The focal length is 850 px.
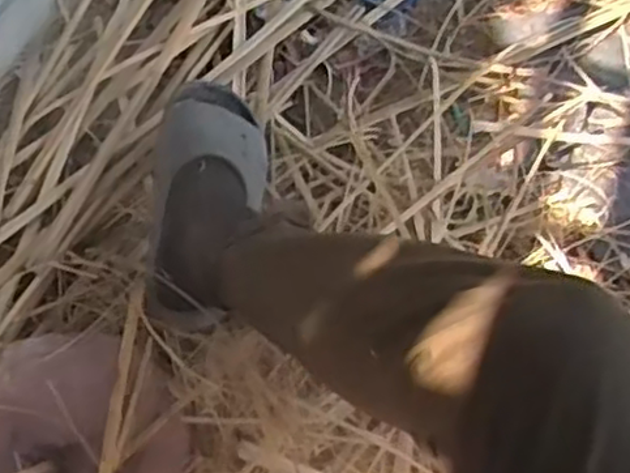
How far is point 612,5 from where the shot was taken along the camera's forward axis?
1.077 meters

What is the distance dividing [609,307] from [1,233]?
2.171 feet

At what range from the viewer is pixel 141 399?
0.747m

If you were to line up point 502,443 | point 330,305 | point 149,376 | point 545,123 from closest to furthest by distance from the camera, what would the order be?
point 502,443 → point 330,305 → point 149,376 → point 545,123

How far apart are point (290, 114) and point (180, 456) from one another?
1.459ft

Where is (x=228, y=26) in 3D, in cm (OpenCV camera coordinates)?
(-11.1, -26.9, 108.2)

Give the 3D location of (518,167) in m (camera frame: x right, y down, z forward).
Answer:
(0.221, -0.076, 0.949)

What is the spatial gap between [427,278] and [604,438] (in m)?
0.169

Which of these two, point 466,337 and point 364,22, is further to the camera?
point 364,22

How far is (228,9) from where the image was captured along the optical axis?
3.583 feet

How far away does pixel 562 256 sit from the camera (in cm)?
87.3

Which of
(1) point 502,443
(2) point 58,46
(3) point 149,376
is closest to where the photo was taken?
(1) point 502,443

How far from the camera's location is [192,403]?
759 mm

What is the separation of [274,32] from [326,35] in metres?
0.067

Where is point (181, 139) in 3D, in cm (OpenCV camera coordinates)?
(-13.8, -10.1, 87.2)

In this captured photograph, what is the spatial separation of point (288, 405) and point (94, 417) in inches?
6.85

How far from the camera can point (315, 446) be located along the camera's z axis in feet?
2.559

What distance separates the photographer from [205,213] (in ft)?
2.690

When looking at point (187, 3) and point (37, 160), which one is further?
point (187, 3)

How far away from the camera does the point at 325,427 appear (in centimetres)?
78.6

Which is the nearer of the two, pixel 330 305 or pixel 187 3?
pixel 330 305

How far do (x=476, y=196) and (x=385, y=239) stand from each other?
318 mm

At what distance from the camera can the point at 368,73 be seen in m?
1.065
